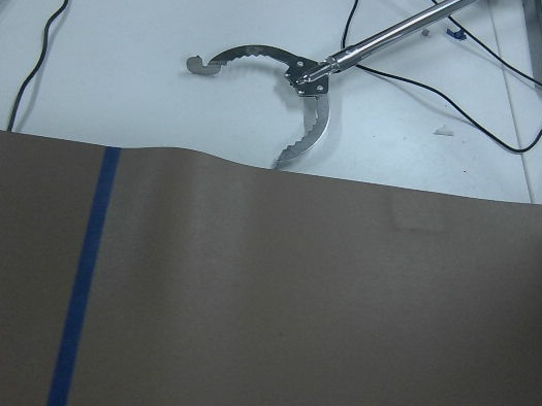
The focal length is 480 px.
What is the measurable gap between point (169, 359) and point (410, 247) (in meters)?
0.18

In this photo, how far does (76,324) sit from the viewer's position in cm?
28.4

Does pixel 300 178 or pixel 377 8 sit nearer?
pixel 300 178

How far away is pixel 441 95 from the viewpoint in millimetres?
539

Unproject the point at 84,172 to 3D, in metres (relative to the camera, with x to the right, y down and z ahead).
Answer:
(-0.124, -0.020, 0.324)

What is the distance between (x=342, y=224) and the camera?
339 millimetres

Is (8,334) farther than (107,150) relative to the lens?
No

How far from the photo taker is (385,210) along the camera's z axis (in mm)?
350

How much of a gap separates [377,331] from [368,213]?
0.274 ft

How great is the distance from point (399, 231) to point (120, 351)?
201mm

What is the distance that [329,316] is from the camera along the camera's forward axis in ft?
1.01

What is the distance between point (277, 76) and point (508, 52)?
0.32 meters

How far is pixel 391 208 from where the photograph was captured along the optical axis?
1.154 feet

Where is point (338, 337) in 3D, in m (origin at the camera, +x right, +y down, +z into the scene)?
(0.043, 0.085, 0.305)

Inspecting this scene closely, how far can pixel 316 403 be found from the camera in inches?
11.25

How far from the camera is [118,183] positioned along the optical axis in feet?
1.06

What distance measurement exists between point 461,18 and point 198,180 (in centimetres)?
47.3

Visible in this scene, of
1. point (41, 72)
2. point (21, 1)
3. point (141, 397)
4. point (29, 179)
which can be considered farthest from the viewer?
point (21, 1)

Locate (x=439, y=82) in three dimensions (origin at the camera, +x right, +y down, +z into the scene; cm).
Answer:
(20.0, -14.3, 56.1)

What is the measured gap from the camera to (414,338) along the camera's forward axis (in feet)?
1.02

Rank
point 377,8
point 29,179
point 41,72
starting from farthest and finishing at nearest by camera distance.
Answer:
1. point 377,8
2. point 41,72
3. point 29,179

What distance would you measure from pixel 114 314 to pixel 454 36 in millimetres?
530

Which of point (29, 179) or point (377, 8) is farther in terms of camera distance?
point (377, 8)
